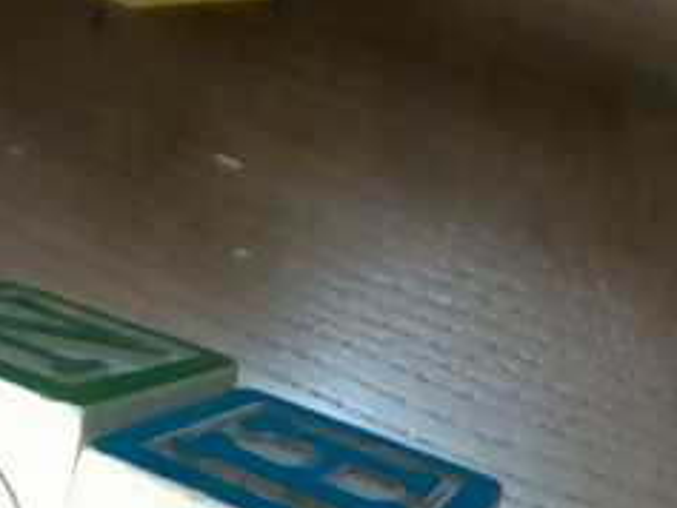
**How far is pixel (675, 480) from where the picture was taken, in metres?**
About 0.166 metres

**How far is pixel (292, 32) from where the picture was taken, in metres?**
About 0.182 metres

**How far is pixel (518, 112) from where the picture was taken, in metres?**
About 0.172 metres

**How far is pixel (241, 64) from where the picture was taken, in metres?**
About 0.185 metres

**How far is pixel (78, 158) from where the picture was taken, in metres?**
About 0.195 metres

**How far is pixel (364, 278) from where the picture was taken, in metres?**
About 0.180 metres

